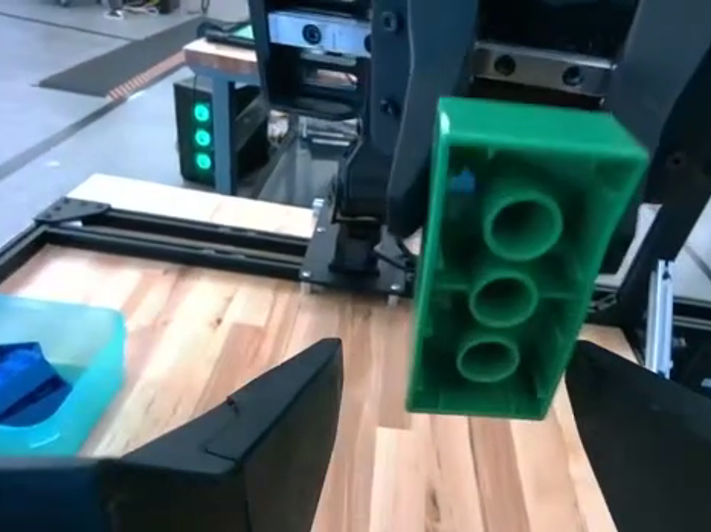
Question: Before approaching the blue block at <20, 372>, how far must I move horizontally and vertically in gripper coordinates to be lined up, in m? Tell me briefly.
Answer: You'd move 0.315 metres left and 0.139 metres down.

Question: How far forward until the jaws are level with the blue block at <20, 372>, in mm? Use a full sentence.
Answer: Moving straight along its axis, the tool tip reaches the level of the blue block at <20, 372> after 229 millimetres.

